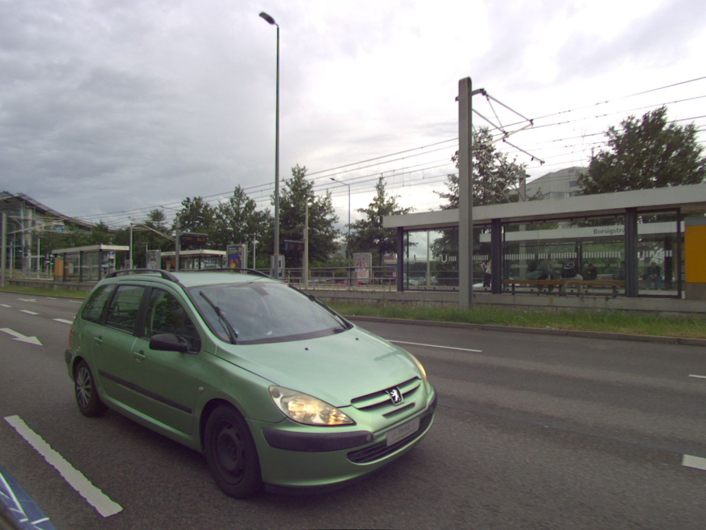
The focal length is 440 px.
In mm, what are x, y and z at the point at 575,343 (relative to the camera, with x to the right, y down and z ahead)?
(4419, 1513, 8753)

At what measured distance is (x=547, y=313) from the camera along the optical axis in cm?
1236

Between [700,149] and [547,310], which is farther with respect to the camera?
[700,149]

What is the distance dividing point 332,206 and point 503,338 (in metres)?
45.0

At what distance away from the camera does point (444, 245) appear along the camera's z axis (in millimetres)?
45634

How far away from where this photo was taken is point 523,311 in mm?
12130

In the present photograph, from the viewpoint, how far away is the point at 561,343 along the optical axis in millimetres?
8714

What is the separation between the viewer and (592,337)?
949 cm

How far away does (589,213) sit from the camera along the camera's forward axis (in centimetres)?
1253

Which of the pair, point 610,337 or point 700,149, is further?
point 700,149

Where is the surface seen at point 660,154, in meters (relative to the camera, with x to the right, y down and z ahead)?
(19.74, -6.86, 28.20)

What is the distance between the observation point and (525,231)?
82.0 ft

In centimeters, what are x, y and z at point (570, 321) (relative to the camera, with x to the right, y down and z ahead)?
(525, 132, 1065)

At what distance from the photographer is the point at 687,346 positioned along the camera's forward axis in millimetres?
8133

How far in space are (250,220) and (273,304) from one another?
53752 mm

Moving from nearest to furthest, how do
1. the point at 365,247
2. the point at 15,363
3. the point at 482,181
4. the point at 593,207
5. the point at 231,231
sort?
the point at 15,363 < the point at 593,207 < the point at 482,181 < the point at 365,247 < the point at 231,231

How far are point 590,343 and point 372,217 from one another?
36104 mm

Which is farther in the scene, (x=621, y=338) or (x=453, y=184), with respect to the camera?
(x=453, y=184)

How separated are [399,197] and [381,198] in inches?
81.5

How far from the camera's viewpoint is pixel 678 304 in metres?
10.6

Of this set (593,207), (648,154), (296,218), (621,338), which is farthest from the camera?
(296,218)

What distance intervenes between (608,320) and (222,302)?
884 cm

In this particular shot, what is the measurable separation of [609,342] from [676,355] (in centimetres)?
155
